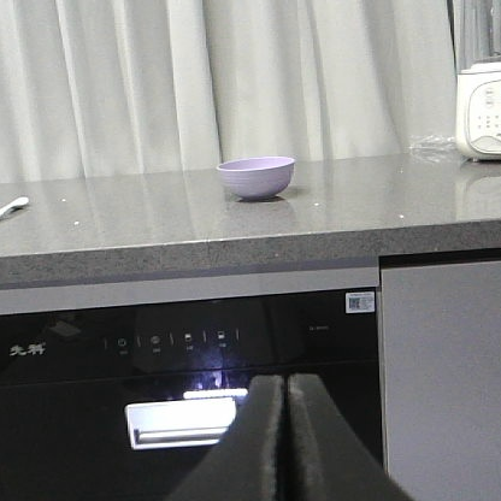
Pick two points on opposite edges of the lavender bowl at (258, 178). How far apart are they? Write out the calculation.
Real span ≈ 11.3 cm
Endpoints: (222, 178), (290, 178)
Span in the image = 290 - 222 = 68 px
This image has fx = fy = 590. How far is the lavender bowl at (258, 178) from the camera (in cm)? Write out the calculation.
Distance from the camera = focal length · real span / span in the image = 590 · 11.3 / 68 = 98.0 cm
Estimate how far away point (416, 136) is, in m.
1.40
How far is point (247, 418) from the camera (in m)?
0.10
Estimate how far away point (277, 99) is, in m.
1.35
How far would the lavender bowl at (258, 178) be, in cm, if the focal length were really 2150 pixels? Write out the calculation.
Distance from the camera = focal length · real span / span in the image = 2150 · 11.3 / 68 = 357.3 cm
